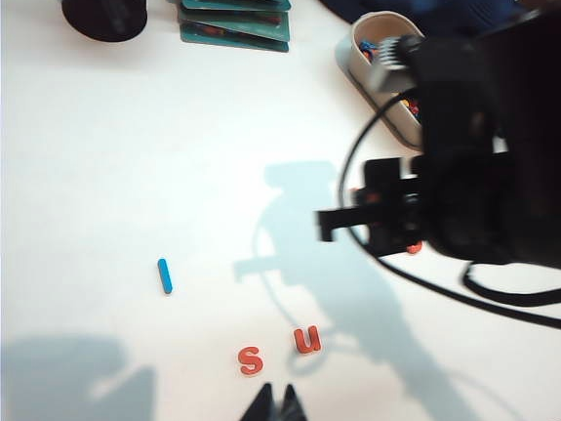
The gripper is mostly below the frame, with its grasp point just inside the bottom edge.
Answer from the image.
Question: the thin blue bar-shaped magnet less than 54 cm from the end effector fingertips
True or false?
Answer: true

